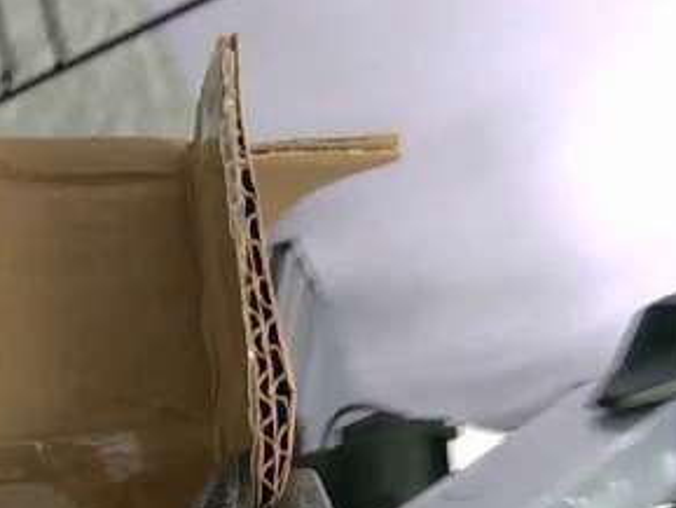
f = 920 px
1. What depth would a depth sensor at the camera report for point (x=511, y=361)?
974 millimetres.
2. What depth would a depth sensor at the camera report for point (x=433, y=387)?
1007 millimetres.
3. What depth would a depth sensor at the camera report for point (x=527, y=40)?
771 millimetres.
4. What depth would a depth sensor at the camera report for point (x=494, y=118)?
814 millimetres.
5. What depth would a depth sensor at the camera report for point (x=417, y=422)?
650 millimetres.
